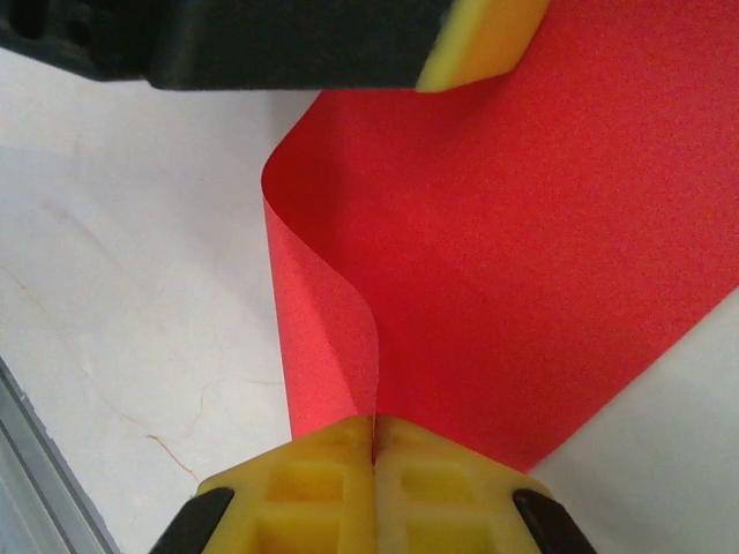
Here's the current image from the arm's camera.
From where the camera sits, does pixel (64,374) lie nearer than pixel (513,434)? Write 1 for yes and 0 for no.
0

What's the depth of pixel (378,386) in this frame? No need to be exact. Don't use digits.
Eleven centimetres.

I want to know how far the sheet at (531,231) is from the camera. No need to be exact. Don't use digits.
Ten centimetres.

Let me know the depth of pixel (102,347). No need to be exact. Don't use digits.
Twenty centimetres.

